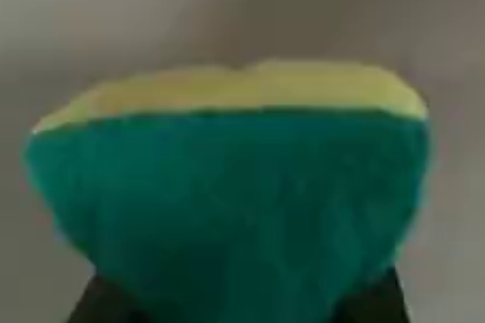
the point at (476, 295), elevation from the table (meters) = 0.000
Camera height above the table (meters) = 0.215
